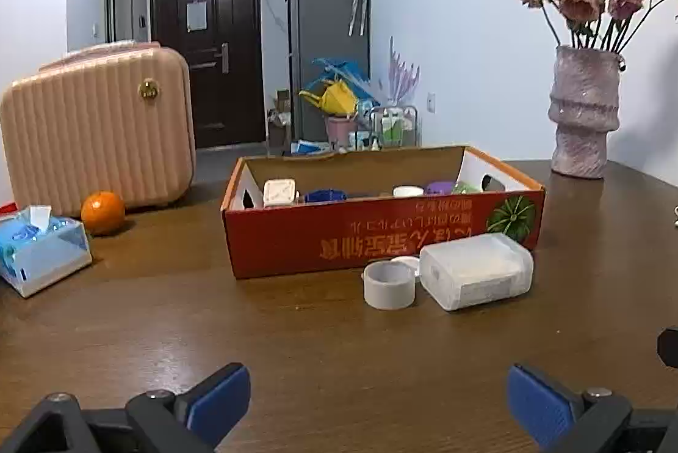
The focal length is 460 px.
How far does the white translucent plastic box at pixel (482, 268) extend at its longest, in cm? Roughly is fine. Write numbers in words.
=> Ten centimetres.
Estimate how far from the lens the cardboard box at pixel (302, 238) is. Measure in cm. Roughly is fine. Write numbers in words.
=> Forty-three centimetres.
